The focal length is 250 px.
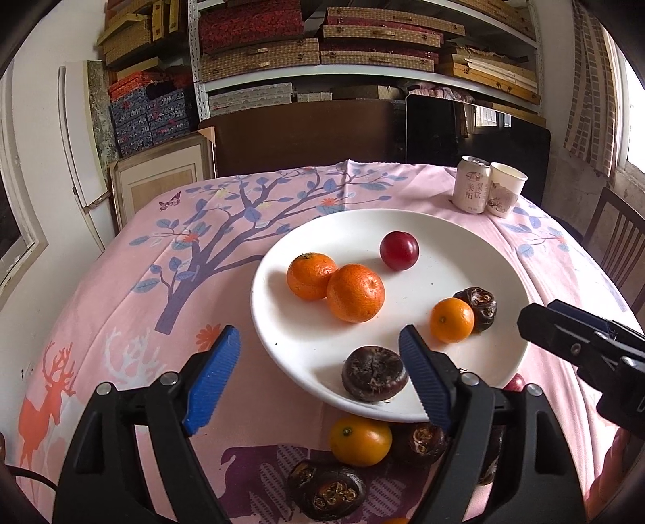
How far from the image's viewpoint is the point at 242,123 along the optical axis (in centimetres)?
94.7

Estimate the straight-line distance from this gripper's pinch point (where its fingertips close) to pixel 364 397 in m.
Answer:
0.052

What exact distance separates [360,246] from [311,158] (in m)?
0.887

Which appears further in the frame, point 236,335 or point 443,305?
point 443,305

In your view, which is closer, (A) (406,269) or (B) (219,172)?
(A) (406,269)

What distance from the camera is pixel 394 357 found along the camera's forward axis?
0.149 m

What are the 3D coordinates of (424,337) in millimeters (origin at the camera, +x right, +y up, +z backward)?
(87, -60, -185)

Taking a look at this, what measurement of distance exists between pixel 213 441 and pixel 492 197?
0.499 m

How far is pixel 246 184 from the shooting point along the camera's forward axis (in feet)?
1.556

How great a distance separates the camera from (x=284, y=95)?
3.045 feet

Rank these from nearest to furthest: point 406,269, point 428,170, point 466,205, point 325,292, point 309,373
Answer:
point 309,373 → point 325,292 → point 406,269 → point 466,205 → point 428,170

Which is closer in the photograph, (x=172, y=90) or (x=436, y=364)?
(x=436, y=364)

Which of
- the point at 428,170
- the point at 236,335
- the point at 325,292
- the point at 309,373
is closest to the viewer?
the point at 236,335

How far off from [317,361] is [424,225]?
0.705 feet

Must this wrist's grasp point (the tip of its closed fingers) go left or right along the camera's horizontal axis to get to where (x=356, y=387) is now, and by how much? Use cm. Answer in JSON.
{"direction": "right", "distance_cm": 2.2}

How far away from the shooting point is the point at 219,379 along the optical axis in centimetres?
8.3

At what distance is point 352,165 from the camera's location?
0.537 m

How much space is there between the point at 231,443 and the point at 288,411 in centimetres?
4.9

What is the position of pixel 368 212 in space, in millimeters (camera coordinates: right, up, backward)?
(62, 67, -306)

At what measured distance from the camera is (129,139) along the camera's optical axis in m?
0.951

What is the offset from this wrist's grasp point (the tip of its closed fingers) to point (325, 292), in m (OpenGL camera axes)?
(0.006, 0.012, -0.081)

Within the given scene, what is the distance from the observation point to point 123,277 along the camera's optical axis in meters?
0.272

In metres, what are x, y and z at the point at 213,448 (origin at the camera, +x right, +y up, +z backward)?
(-0.075, -0.130, -0.128)

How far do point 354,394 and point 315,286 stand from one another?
97 mm

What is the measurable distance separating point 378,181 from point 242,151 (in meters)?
0.800

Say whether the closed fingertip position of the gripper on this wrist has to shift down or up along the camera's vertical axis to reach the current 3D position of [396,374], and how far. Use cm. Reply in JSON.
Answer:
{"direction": "down", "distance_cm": 3.3}

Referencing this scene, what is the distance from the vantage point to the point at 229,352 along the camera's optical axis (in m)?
0.095
